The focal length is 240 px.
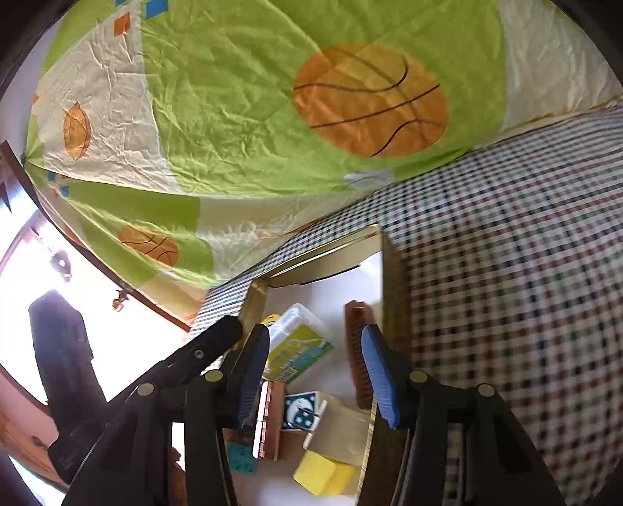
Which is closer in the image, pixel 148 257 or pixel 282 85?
pixel 282 85

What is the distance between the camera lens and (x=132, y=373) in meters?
0.579

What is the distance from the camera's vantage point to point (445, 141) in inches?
8.77

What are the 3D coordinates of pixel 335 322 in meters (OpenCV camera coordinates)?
(0.022, 0.055, 0.238)

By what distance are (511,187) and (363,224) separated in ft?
0.652

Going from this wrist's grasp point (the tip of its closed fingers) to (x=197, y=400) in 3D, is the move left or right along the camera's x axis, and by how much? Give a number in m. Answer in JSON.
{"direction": "left", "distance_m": 0.039}

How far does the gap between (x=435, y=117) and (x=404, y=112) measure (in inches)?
1.45

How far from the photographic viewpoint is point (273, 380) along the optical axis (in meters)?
0.192

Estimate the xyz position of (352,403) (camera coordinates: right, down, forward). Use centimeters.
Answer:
(3.1, 10.9, 16.9)

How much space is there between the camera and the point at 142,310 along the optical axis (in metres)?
0.658

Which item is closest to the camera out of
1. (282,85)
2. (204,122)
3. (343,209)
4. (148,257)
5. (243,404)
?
(243,404)

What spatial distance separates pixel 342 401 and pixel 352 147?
0.264 meters

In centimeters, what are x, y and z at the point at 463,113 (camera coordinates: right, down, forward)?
(16.7, -17.3, 18.7)

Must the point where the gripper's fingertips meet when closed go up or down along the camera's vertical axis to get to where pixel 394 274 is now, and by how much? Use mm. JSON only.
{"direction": "up", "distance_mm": 31}

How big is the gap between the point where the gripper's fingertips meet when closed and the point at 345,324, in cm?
8.4

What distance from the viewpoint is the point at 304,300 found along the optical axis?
29.0cm

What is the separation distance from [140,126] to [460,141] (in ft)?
1.448

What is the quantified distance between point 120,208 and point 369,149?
503mm

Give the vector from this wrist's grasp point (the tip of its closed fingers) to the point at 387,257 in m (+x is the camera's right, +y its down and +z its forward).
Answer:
(0.056, -0.044, 0.054)

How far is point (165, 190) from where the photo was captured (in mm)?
346

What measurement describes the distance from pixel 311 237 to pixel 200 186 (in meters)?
0.202

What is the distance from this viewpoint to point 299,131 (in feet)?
0.809

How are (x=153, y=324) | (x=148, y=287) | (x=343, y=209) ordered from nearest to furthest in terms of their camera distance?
(x=343, y=209) < (x=148, y=287) < (x=153, y=324)

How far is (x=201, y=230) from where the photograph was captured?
420mm

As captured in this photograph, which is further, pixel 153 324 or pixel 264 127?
pixel 153 324

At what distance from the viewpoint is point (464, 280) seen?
17.3 cm

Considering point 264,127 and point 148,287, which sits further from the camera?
point 148,287
